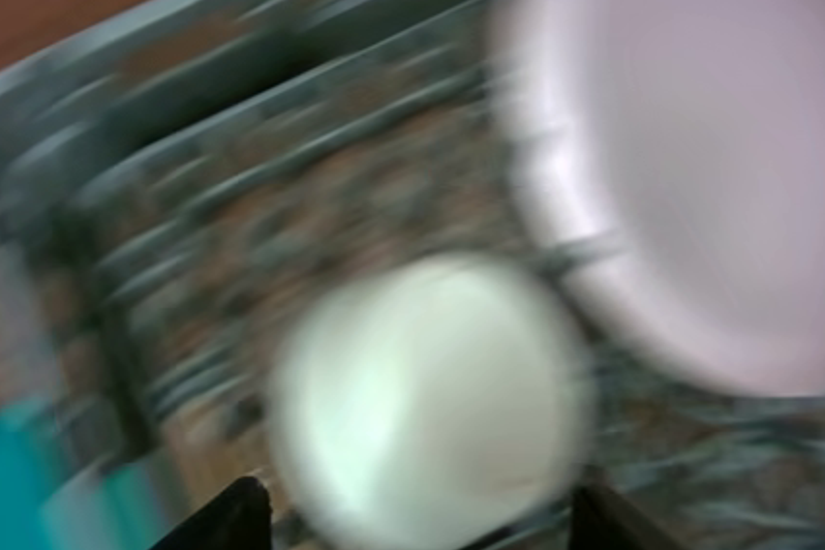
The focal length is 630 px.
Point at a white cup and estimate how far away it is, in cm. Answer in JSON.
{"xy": [430, 394], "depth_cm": 21.1}
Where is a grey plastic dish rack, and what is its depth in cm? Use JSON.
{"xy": [82, 161], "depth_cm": 30.5}
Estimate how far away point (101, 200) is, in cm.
32.3
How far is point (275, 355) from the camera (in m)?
0.326
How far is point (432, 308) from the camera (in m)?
0.217
